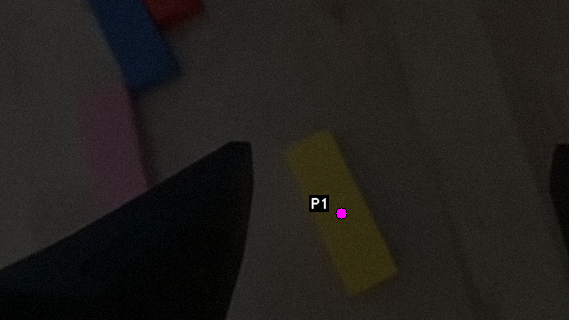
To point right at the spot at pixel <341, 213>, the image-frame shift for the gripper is down.
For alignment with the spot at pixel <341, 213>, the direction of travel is left.
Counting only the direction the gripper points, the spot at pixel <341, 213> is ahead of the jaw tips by 12.5 centimetres.
